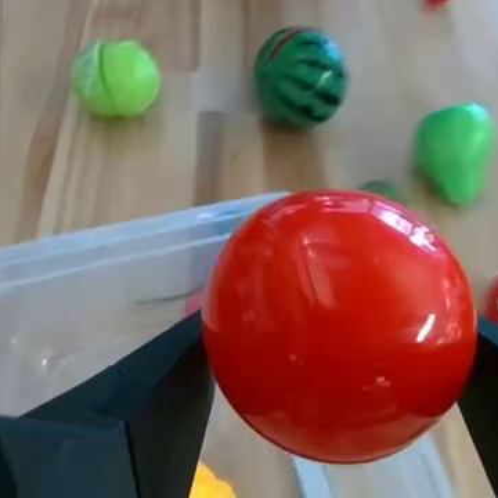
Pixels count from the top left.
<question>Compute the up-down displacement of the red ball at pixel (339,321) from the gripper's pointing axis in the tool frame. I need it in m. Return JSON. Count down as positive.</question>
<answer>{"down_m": -0.019}</answer>
